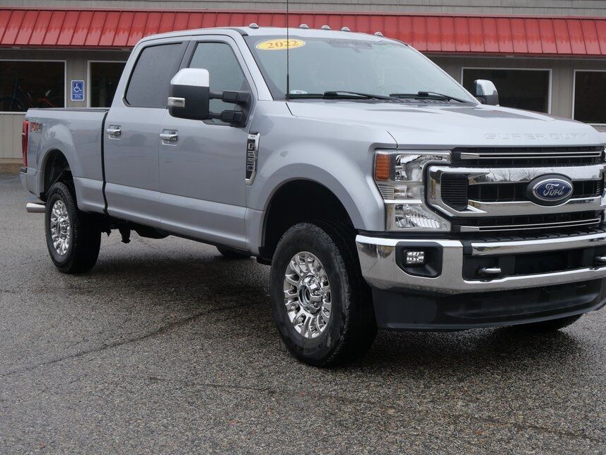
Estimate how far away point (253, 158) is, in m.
6.478
